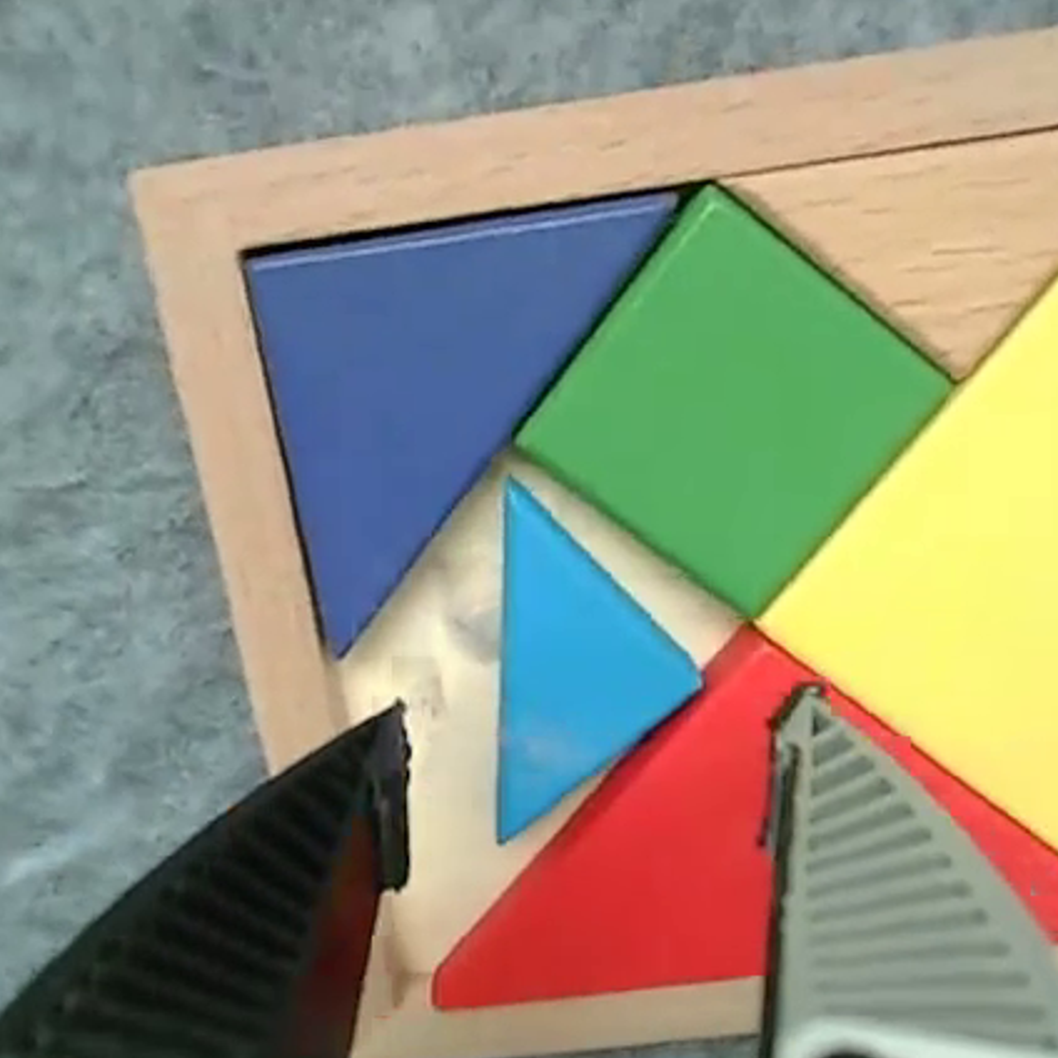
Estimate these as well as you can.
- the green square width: 3.5 centimetres
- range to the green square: 12.6 centimetres
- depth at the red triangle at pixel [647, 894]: 14.6 centimetres
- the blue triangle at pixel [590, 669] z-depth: 13.9 centimetres
